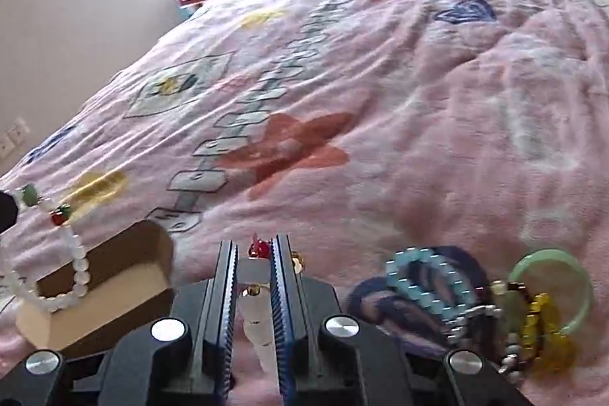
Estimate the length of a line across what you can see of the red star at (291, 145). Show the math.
Real size: about 15.6 cm
Edge pixels: (233, 168), (351, 122)
Apparent size = sqrt((351 - 233)^2 + (168 - 122)^2) = 127 px
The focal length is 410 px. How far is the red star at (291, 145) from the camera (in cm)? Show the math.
Distance from the camera = focal length * real size / apparent size = 410 * 15.6 / 127 = 50.4 cm
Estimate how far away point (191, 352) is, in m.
0.08
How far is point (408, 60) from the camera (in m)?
0.56
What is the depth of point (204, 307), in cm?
9.0
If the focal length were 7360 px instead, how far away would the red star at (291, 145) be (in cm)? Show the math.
Distance from the camera = focal length * real size / apparent size = 7360 * 15.6 / 127 = 904.1 cm
